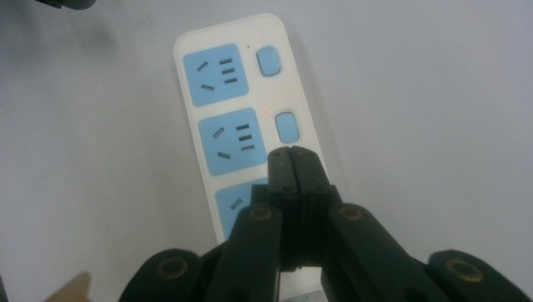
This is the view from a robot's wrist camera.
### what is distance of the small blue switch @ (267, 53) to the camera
165 millimetres or so.

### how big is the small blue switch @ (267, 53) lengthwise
My estimate is 18 millimetres.

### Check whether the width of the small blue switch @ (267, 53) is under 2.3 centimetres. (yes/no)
yes

